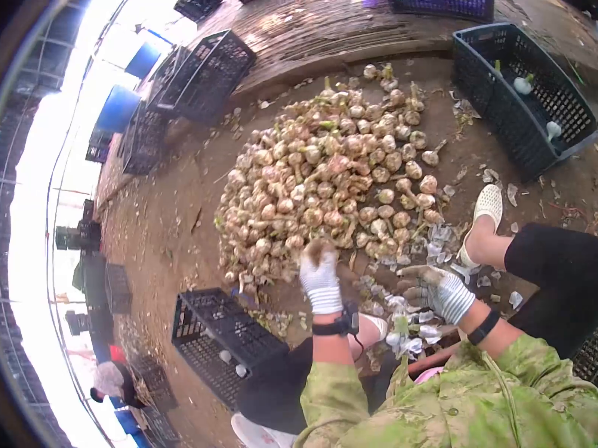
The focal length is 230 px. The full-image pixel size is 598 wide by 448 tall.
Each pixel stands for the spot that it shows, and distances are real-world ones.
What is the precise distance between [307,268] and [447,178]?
0.484 m

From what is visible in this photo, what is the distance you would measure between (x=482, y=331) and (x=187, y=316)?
1.027 metres

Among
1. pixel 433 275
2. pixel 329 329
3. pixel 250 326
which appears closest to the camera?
pixel 433 275

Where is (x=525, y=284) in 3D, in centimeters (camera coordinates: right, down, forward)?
(66.4, 18.0, 40.8)

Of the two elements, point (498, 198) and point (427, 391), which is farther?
point (498, 198)

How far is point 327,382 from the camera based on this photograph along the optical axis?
307 millimetres

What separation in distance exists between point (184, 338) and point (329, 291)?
894mm

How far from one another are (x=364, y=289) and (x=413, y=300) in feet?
0.969

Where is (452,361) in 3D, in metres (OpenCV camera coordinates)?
(0.267, 0.250, 0.286)

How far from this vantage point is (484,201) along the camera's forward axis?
0.460 m

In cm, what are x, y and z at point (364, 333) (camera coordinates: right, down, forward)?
(17.3, 30.0, 55.7)

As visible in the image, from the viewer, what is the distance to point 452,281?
0.984 feet

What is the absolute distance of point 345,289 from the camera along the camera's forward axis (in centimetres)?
70.3

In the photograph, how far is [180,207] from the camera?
3.890 ft

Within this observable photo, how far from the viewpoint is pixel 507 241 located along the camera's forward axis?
1.285ft

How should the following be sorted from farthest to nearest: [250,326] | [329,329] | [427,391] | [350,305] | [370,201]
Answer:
1. [250,326]
2. [370,201]
3. [350,305]
4. [329,329]
5. [427,391]

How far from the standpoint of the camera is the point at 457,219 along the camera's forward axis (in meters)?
0.547

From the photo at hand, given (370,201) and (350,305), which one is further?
(370,201)

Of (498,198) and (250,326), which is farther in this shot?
(250,326)

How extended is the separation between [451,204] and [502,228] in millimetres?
185

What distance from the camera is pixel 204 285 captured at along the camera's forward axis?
3.394 feet

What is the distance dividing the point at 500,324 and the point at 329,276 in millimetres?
313

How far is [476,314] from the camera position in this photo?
0.847 feet
